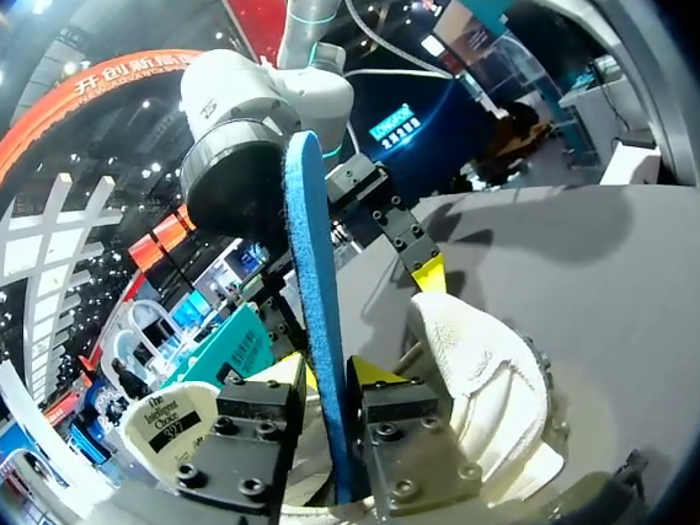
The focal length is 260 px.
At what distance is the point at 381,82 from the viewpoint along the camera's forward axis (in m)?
2.018

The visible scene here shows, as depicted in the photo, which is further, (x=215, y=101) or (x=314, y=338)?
(x=215, y=101)

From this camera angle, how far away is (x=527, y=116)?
2.774m

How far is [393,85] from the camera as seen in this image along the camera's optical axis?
2042mm

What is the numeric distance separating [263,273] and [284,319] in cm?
3.9

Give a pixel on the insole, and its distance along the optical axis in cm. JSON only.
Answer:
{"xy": [310, 240], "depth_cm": 7.7}

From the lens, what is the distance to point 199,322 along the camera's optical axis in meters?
5.249

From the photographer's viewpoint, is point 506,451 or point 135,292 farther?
point 135,292

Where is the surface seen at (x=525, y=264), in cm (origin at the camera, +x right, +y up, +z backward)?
(19.3, -0.3, -23.8)

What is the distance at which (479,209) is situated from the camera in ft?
1.474

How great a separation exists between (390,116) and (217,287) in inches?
235.34

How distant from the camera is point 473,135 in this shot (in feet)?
7.844

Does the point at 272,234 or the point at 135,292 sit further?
the point at 135,292

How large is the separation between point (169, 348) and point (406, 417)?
602.3cm

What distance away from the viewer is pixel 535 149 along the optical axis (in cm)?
240.6

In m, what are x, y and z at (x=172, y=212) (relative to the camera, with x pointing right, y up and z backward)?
(-4.770, 1.373, -5.780)

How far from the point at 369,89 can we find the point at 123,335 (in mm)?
5997

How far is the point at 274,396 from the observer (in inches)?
2.91
